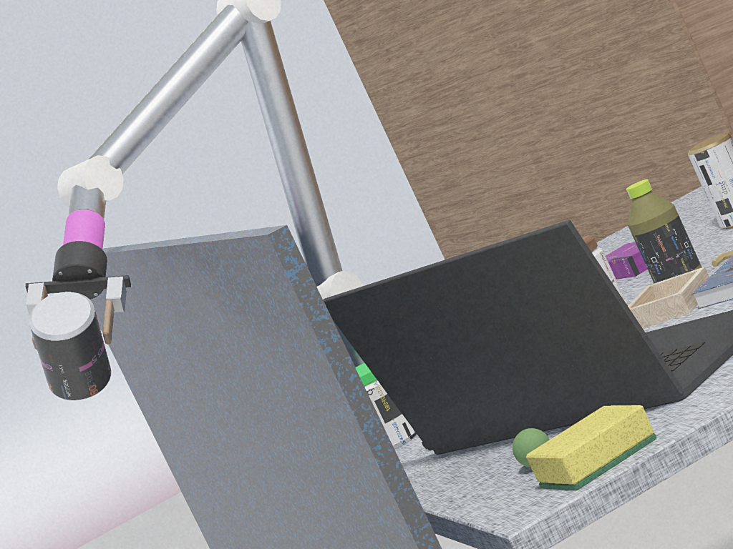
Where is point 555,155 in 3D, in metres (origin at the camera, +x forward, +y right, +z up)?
(6.627, 0.675, 0.426)

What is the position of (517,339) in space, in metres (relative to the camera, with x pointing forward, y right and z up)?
(1.942, 0.159, -0.069)

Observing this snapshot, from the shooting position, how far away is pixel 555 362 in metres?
1.936

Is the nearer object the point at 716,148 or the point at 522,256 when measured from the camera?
the point at 522,256

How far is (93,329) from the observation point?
2.064 metres

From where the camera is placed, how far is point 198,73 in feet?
7.637

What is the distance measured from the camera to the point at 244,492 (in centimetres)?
230.5

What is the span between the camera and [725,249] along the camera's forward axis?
2.474m

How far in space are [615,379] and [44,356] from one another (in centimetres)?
63.9

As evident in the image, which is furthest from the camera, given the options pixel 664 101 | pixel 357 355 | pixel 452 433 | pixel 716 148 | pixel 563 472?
pixel 664 101

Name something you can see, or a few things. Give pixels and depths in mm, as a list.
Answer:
- ball (527,444): 1872 mm
- sponge (591,447): 1762 mm

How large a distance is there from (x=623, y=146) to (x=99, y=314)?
390.7cm

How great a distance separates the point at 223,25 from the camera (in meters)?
2.341

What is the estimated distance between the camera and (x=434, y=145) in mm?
7153

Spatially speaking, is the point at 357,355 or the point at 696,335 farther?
the point at 357,355

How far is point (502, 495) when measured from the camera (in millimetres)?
1852

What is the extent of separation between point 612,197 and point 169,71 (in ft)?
14.129

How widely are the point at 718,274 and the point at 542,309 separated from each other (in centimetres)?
43.5
